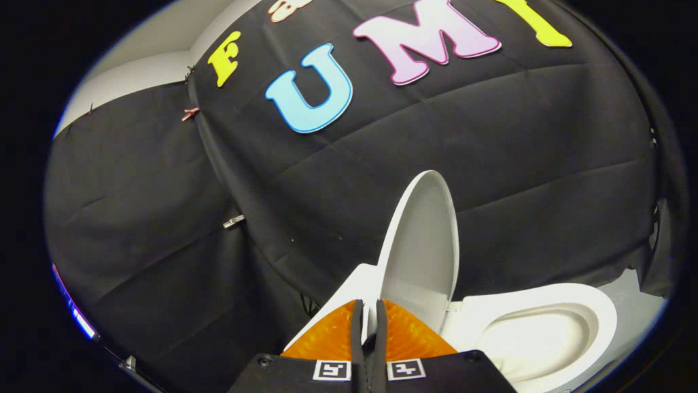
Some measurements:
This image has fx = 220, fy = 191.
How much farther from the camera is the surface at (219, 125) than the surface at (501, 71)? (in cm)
Around 59.4 cm
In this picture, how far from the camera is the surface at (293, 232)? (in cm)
Around 98.5 cm
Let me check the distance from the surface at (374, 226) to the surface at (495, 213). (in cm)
Around 41.4 cm
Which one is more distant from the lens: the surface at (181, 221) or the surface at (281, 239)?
The surface at (281, 239)
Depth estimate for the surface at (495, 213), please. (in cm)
Around 56.1 cm
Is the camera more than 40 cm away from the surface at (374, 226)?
Yes
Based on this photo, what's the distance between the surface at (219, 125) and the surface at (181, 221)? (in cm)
Around 59.7 cm
